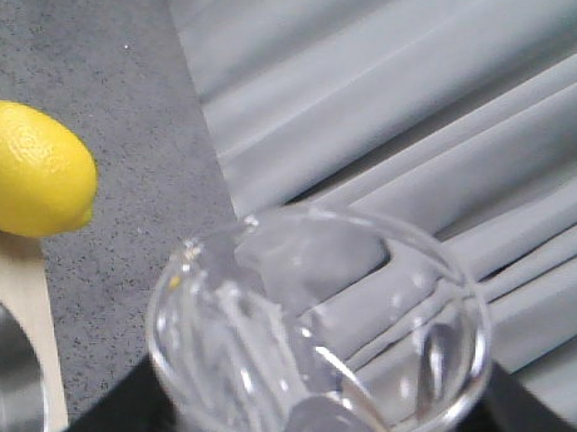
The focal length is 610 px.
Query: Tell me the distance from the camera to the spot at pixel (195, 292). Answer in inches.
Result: 4.1 inches
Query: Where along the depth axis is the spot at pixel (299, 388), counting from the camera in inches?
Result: 4.8 inches
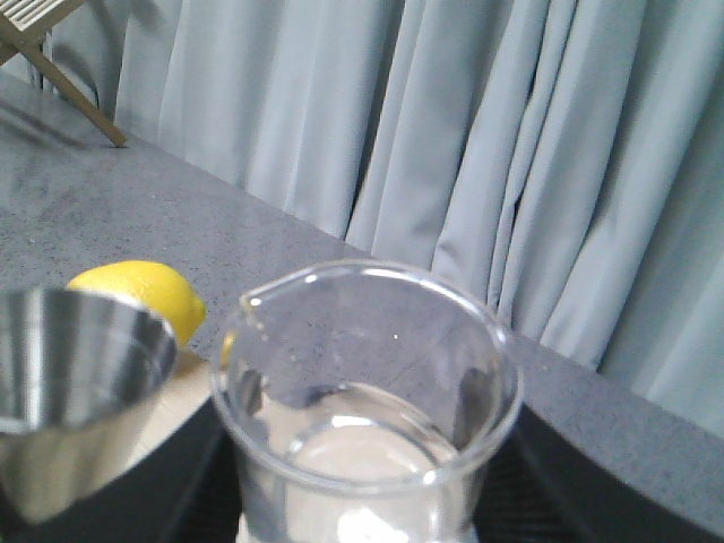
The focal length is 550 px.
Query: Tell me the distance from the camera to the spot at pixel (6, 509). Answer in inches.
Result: 4.5 inches
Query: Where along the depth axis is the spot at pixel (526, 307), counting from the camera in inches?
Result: 23.3 inches
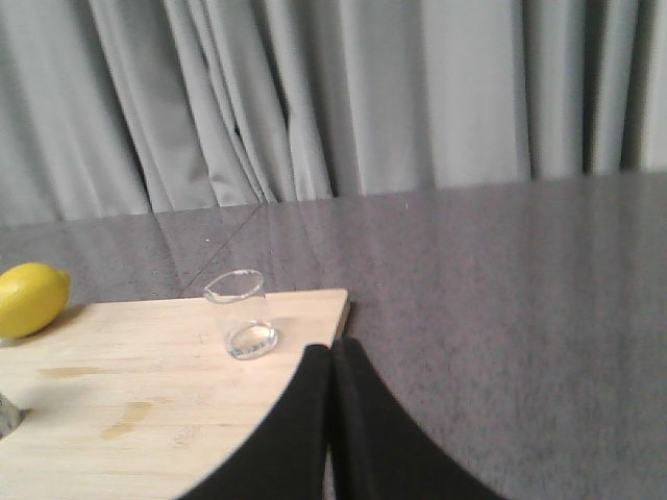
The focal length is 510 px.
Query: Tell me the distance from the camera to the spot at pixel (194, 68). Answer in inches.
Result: 29.5 inches
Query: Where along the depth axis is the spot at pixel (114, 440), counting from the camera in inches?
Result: 14.1 inches
